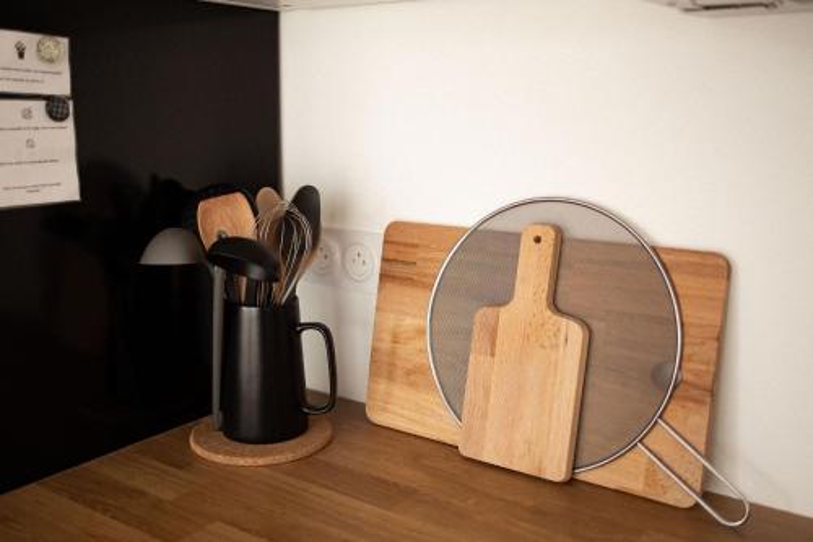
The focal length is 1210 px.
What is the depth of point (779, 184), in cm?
133.3
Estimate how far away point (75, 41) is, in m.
1.395
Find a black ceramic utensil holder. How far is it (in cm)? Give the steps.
Position in the image: (269, 373)
Endpoints: (267, 443), (269, 308)
Apparent size = sqrt((269 - 267)**2 + (443 - 308)**2) = 135 px
Real size ~ 16.4 cm
Depth = focal length * real size / apparent size = 1210 * 16.4 / 135 = 147.0 cm
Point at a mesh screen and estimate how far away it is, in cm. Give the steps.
Position in the image: (584, 295)
Endpoints: (464, 243), (669, 386)
Apparent size = sqrt((669 - 464)**2 + (386 - 243)**2) = 250 px
Real size ~ 29.2 cm
Depth = focal length * real size / apparent size = 1210 * 29.2 / 250 = 141.3 cm
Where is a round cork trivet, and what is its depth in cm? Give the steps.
Position in the image: (257, 451)
Endpoints: (192, 448), (329, 441)
Apparent size = sqrt((329 - 192)**2 + (448 - 441)**2) = 137 px
Real size ~ 16.7 cm
Depth = focal length * real size / apparent size = 1210 * 16.7 / 137 = 147.5 cm
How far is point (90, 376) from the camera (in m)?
1.457
